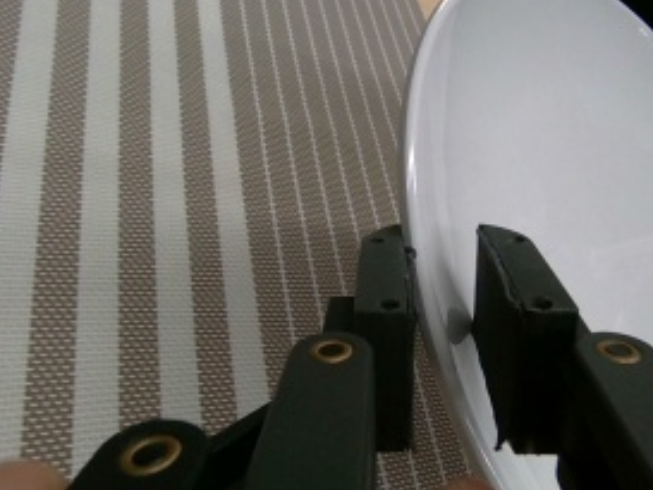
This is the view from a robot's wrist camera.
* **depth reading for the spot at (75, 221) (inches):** 7.1
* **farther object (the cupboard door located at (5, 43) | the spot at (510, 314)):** not found
